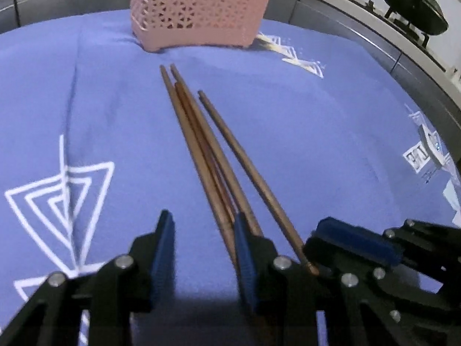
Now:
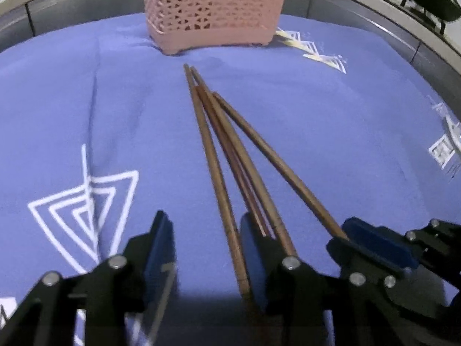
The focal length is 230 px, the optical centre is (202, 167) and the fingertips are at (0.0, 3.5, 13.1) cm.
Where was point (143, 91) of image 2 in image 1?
[122, 85]
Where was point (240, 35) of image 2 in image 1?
[222, 36]
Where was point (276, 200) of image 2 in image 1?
[248, 196]
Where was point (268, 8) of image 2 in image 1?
[251, 12]
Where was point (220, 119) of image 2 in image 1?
[196, 117]
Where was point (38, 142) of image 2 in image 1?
[18, 133]
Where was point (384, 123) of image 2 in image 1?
[359, 127]
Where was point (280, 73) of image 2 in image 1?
[258, 75]
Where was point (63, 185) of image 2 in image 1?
[40, 175]
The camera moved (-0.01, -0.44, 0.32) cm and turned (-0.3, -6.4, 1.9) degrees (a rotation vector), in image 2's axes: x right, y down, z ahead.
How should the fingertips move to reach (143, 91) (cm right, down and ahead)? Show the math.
Same point in image 1: (122, 85)
Lens distortion: too large to triangulate
Depth by eye ≈ 19.1 cm
Right of the camera ≈ -5.2 cm
Down from the camera ≈ -6.7 cm
From the fingertips = (right, down, depth) - fingertips = (-5.2, -6.7, 19.1) - (0.0, 3.5, 13.1) = (-5.2, -10.2, 6.0) cm
Between the fingers? no
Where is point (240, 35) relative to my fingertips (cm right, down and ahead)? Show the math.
Same point in image 1: (222, 36)
Lens distortion: too large to triangulate
Depth by eye ≈ 24.3 cm
Right of the camera ≈ 4.7 cm
Down from the camera ≈ -15.9 cm
From the fingertips = (right, down, depth) - fingertips = (4.7, -15.9, 24.3) - (0.0, 3.5, 13.1) = (4.7, -19.4, 11.2) cm
Between the fingers? no
